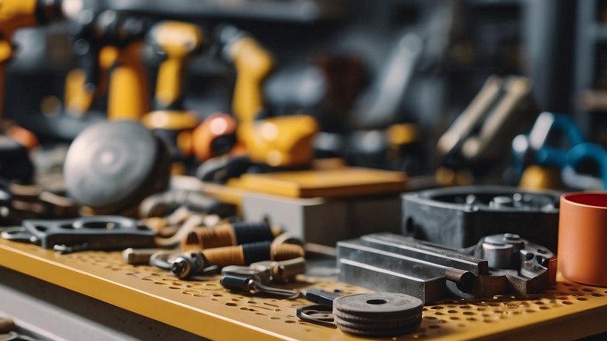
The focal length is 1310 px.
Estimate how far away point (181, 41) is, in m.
1.676
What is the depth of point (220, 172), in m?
1.347
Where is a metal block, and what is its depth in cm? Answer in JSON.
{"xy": [324, 214], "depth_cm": 122.2}
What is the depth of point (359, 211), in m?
1.249
